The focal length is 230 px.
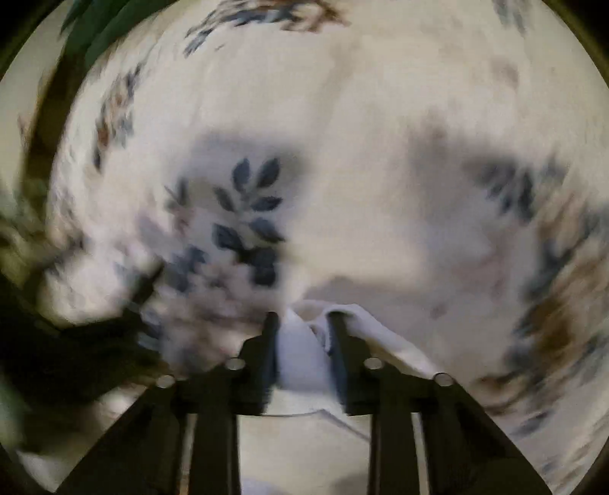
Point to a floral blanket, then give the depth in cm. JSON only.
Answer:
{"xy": [380, 171], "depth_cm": 11.0}

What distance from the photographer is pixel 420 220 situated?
0.346 ft

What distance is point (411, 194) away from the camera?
106mm

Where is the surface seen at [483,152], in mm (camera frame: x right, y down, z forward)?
(96, -56, 87)

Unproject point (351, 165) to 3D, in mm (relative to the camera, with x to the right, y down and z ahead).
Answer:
(25, -48, 115)

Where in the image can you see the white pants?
(300, 354)

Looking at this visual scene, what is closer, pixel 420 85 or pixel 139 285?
pixel 420 85

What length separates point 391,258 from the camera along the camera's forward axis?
0.368 feet

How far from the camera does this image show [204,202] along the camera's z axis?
0.151m

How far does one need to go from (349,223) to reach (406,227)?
0.029 m

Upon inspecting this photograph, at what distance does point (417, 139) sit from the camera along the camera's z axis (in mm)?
101

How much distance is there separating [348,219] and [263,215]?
5.0cm

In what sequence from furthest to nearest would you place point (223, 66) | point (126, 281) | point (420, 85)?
1. point (126, 281)
2. point (223, 66)
3. point (420, 85)

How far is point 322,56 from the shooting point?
111mm

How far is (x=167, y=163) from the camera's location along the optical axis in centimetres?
16.4

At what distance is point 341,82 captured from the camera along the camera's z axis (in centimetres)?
11.0

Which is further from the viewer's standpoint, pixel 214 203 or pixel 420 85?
pixel 214 203

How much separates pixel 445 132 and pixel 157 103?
0.257 meters

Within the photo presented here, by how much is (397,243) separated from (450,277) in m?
0.034
